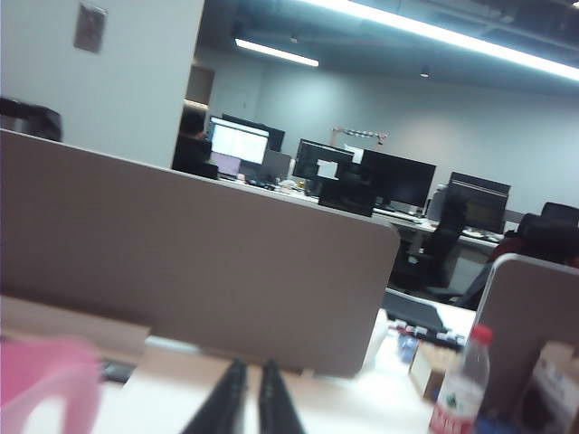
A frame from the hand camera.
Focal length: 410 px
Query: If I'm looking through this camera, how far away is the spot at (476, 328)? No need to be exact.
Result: Close to 73 cm.
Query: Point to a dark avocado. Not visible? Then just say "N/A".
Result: N/A
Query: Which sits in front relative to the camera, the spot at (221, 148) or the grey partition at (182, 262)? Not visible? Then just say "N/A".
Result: That's the grey partition at (182, 262).
